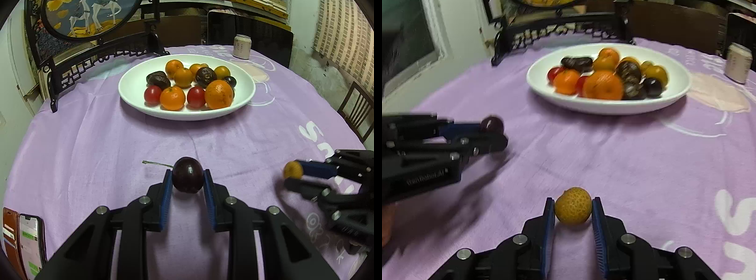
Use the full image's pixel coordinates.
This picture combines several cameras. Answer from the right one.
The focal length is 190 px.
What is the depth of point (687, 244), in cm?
11.3
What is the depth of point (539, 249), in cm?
7.6
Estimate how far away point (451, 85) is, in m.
0.40
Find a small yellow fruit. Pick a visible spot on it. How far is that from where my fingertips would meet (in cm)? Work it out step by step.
Where the fingertips would meet: at (576, 207), depth ~ 12.9 cm
Small yellow fruit: at (574, 205), depth ~ 11.4 cm
Forward = object depth - fingertip depth = 11.4 - 12.9 = -1.5 cm
Right of the fingertips ~ -0.2 cm
Down from the fingertips ~ -0.5 cm
Distance = sqrt(forward**2 + right**2 + down**2) = sqrt((-1.5)**2 + (-0.2)**2 + (-0.5)**2) = 1.6 cm
